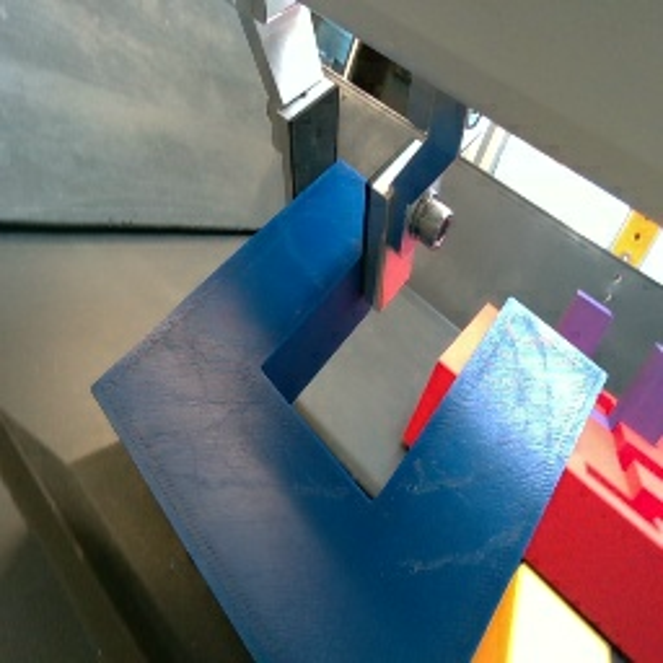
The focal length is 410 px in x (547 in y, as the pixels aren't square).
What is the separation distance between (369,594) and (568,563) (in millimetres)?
166

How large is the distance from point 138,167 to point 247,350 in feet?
0.70

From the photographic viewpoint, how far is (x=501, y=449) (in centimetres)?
14.7

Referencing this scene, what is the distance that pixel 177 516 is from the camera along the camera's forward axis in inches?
5.34

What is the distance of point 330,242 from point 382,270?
0.03m

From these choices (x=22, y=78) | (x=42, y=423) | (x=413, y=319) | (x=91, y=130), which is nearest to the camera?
(x=42, y=423)

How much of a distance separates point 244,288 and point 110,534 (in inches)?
3.42

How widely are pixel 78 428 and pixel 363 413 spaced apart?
0.17m

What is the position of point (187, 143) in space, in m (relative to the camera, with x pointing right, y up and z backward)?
(-0.123, 0.127, -0.363)

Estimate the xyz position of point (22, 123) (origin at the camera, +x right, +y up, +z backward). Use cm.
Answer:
(-18.7, 9.7, -24.8)

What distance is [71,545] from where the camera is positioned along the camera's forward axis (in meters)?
0.10

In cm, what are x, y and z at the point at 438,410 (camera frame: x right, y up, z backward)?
(4.4, -2.3, -15.4)

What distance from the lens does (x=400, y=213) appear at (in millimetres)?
164

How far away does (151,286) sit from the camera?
26.8 cm

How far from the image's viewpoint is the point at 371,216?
0.17 m

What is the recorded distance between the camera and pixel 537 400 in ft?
0.52

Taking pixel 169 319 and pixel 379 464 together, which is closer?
pixel 169 319

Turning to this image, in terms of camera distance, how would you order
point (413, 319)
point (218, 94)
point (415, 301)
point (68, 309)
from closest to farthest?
point (68, 309) < point (218, 94) < point (413, 319) < point (415, 301)

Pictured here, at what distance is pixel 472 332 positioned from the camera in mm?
329

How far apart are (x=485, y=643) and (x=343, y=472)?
0.279 feet

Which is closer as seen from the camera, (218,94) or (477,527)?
(477,527)

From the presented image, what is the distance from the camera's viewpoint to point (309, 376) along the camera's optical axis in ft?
0.64
